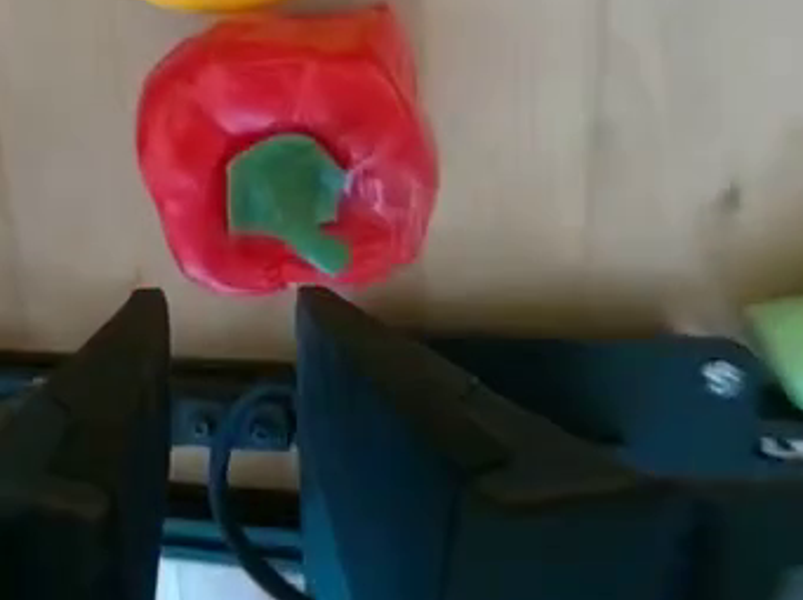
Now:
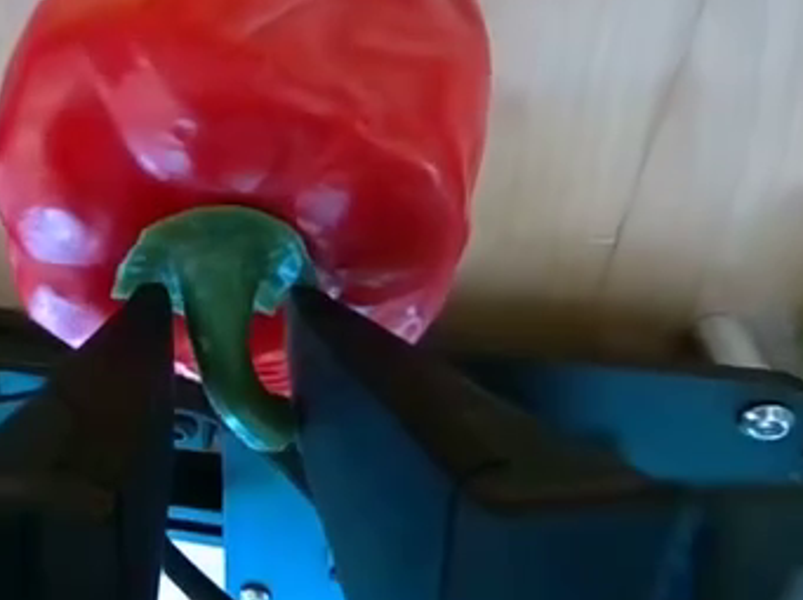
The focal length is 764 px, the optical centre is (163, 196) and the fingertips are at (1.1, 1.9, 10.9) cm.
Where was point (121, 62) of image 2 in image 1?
[204, 75]
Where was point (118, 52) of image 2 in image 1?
[203, 71]
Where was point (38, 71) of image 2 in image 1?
[157, 102]
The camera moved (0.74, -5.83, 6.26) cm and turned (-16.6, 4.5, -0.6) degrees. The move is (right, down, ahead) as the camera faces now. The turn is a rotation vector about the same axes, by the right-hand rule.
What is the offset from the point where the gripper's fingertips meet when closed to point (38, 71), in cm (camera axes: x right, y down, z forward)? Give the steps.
Same point in image 1: (157, 102)
Lens distortion: small
Corrected for the turn = (157, 102) rotated by (16.6, -4.5, 0.6) degrees = (96, -139)
Shift in y = -139 - 71 = -210 px
Pixels from centre = -139 - 196 = -335 px
Depth = (focal length * move down - pixels from centre * move ahead) / shift = (764 * (-5.83) - (-335) * 6.26) / (-210) = (-4454.12 - (-2097.1)) / (-210) = -2357.02 / (-210) = 11.2 cm
Right of the camera = (x - centre x) * depth / focal length = (38 - 163) * 11.2 / 764 = -1.8 cm
Down from the camera = (y - centre y) * depth / focal length = (71 - 196) * 11.2 / 764 = -1.8 cm
Offset = (right, down, depth) - fingertips = (-1.8, -1.8, 11.2) - (1.1, 1.9, 10.9) = (-2.9, -3.7, 0.3) cm
Between the fingers? no
